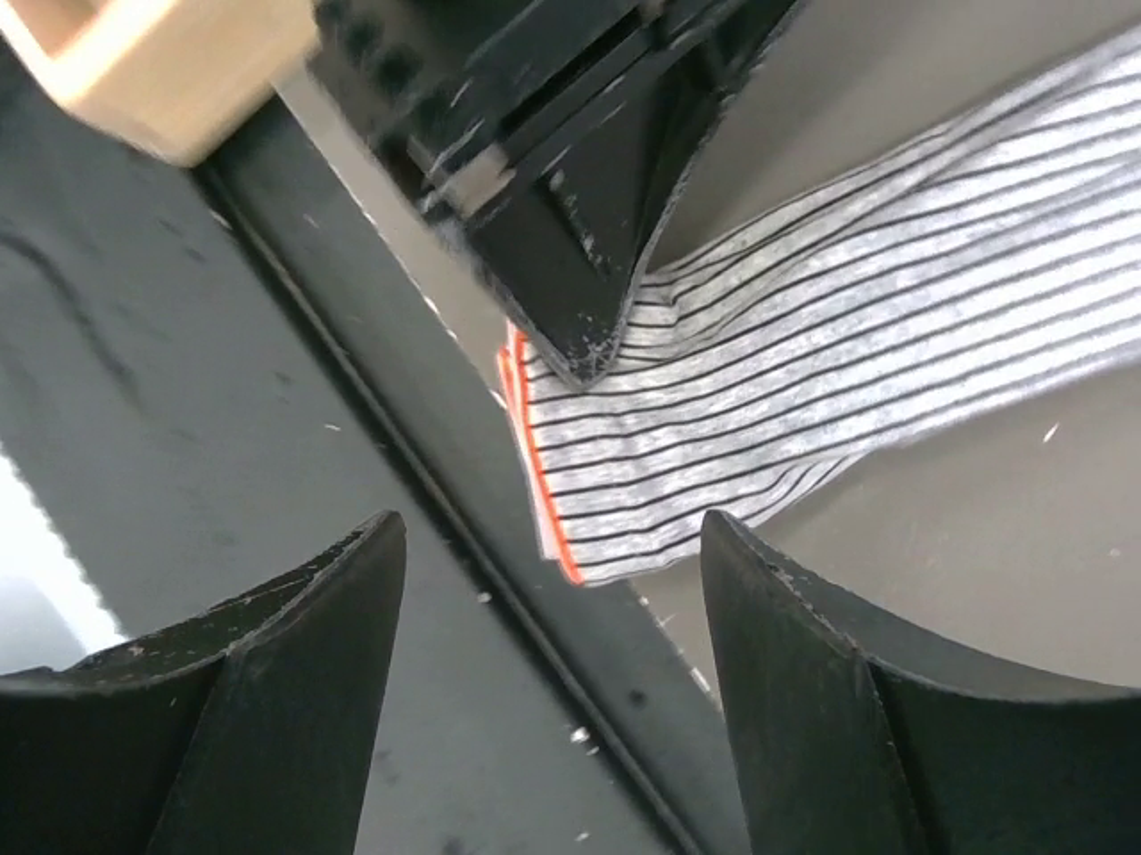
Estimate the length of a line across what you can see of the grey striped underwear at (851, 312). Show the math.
Actual span ≈ 7.5 cm
Endpoints: (797, 199), (913, 438)
Span in pixels = √((913 − 797)² + (438 − 199)²) = 266 px
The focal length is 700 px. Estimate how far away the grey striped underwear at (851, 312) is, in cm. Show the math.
Distance = focal length × actual span ÷ span in pixels = 700 × 7.5 ÷ 266 = 19.7 cm
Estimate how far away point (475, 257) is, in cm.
13.4
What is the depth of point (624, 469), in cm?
20.4
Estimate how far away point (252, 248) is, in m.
0.230
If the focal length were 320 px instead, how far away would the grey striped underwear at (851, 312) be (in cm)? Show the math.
Distance = focal length × actual span ÷ span in pixels = 320 × 7.5 ÷ 266 = 9.0 cm
